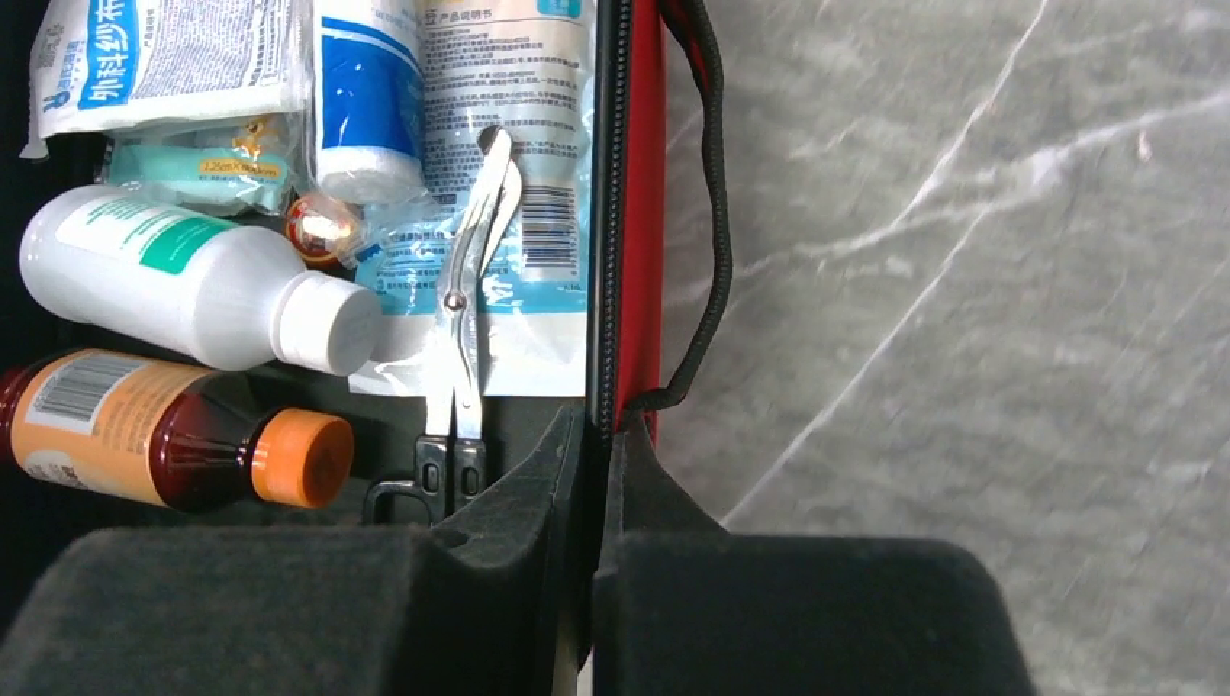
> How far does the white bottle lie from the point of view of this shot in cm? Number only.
17.5
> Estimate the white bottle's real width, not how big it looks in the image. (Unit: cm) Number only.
3.9
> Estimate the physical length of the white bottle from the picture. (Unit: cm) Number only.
10.4
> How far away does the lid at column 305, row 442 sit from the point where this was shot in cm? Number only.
18.1
